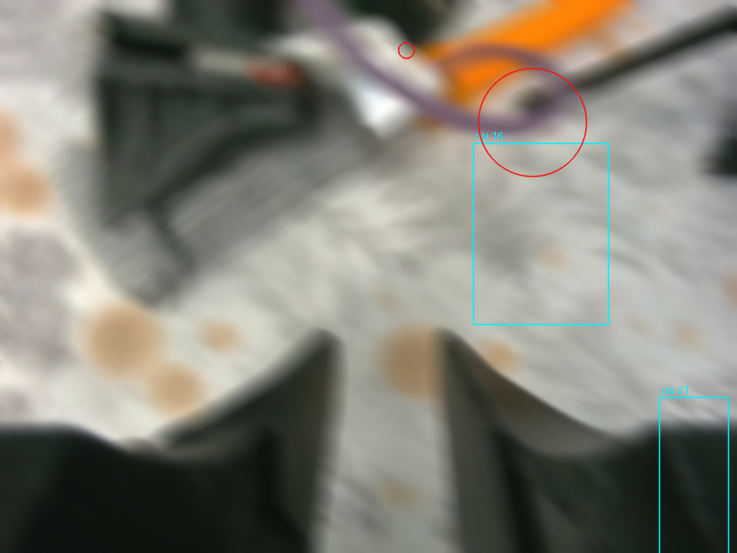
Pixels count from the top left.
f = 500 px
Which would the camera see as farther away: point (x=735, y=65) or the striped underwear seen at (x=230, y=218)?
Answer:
Point (x=735, y=65)
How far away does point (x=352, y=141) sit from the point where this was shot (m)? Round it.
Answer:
Roughly 0.33 metres
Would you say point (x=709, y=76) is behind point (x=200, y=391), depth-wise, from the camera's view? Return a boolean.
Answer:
True
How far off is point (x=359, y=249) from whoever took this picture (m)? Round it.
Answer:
Roughly 0.32 metres
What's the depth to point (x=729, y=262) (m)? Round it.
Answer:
Roughly 0.36 metres
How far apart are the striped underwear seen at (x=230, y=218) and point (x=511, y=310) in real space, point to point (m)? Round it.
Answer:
Roughly 0.19 metres
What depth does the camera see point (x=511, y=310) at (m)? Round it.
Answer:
Roughly 0.33 metres
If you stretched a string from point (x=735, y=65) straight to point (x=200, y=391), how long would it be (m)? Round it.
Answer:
Roughly 0.49 metres
